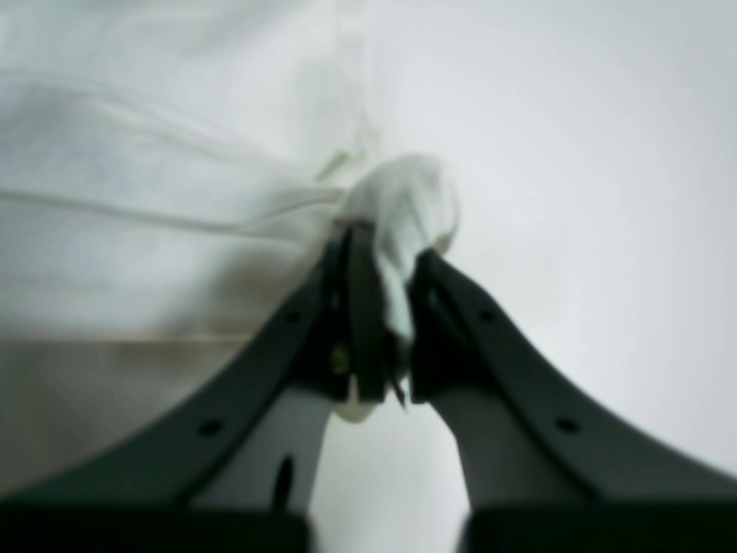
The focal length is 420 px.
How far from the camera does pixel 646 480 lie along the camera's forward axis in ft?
0.154

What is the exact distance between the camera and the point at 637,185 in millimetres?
236

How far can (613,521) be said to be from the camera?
0.036 metres

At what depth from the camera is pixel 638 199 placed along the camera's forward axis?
0.235 meters

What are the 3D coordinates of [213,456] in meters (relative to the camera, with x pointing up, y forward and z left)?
(-0.023, 0.054, 0.019)

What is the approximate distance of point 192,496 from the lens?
1.87 inches

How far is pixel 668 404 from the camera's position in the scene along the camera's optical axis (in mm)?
220

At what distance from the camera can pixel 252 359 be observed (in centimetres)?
7.3

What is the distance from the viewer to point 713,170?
9.84 inches

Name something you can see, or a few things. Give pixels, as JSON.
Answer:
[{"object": "bunched wad", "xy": [405, 200]}]

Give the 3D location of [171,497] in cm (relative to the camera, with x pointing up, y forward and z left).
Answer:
(-2.4, 4.7, 2.2)
